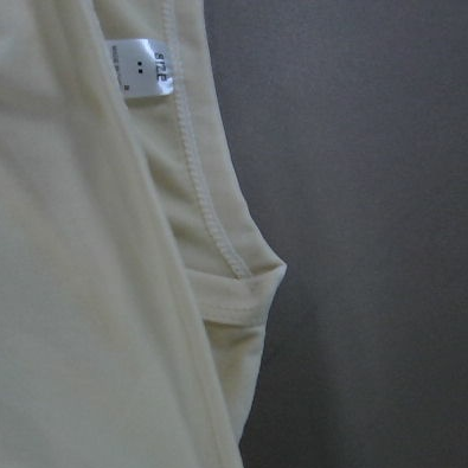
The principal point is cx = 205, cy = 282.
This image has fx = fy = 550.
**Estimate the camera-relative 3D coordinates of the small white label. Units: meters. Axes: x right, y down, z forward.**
(-0.023, -0.079, 0.196)

